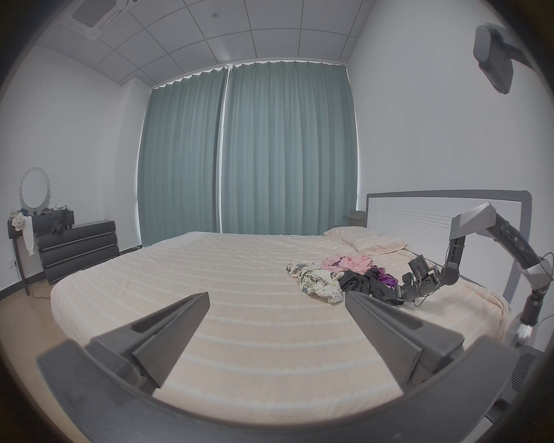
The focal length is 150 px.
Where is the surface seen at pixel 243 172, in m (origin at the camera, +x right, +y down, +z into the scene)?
(-0.411, -0.619, 1.819)

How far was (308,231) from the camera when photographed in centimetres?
189.7

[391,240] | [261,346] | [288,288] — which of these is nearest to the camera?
[261,346]

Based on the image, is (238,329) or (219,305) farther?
(219,305)

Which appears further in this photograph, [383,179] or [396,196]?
[383,179]

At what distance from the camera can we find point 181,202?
1910 millimetres

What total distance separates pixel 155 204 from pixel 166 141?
989 millimetres

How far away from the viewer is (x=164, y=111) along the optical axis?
5.647 ft

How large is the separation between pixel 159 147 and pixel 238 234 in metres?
1.932

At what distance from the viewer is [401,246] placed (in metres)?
0.890

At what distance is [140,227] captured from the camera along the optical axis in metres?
1.994

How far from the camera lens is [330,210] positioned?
1883mm

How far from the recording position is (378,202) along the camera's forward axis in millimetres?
1257

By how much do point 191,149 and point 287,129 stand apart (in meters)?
1.336

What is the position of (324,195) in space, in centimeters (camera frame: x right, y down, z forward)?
(61.4, -32.2, 184.0)

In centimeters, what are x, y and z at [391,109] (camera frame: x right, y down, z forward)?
(102.7, -99.5, 92.4)

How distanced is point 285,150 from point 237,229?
46.46 inches

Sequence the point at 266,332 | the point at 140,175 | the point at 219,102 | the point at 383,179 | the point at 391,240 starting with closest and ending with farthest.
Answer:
the point at 266,332, the point at 391,240, the point at 383,179, the point at 219,102, the point at 140,175

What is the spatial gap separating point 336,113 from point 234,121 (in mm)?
1368

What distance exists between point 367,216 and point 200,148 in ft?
7.400

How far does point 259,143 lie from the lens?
176.1cm

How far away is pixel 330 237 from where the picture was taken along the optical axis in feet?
4.570

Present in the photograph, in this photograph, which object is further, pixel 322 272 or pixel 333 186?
pixel 333 186
